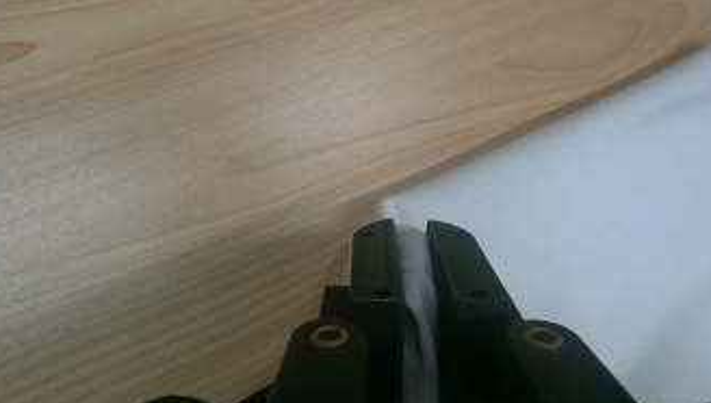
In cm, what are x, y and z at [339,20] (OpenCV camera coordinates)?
(-0.6, -6.5, 17.2)

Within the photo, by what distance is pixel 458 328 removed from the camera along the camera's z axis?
0.236 ft

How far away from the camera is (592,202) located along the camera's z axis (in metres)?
0.179

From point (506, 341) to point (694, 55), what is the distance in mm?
245

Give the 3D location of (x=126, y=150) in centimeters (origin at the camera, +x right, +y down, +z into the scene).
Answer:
(-6.4, -1.4, 13.3)

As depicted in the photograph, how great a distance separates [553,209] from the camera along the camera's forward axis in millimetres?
172

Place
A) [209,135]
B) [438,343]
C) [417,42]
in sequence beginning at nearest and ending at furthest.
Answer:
[438,343] → [209,135] → [417,42]

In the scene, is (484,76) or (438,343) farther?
(484,76)

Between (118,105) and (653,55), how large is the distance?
0.768ft

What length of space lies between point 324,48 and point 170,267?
0.089 metres

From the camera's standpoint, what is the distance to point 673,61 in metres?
0.232

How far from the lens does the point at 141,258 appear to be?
0.125 m

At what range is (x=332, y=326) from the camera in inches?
2.83

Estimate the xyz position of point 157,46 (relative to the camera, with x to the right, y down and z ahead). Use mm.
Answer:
(-60, -47, 146)

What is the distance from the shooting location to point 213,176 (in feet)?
0.454

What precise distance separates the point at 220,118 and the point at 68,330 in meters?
0.071

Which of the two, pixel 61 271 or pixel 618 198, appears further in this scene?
pixel 618 198

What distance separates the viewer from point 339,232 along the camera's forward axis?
0.146 meters

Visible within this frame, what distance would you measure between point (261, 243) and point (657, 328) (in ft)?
0.492

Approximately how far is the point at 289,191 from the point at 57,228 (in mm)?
62

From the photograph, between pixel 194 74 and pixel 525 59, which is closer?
pixel 194 74

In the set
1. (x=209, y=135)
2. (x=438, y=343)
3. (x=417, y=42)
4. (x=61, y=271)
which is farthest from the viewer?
(x=417, y=42)

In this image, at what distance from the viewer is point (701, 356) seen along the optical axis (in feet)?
0.578
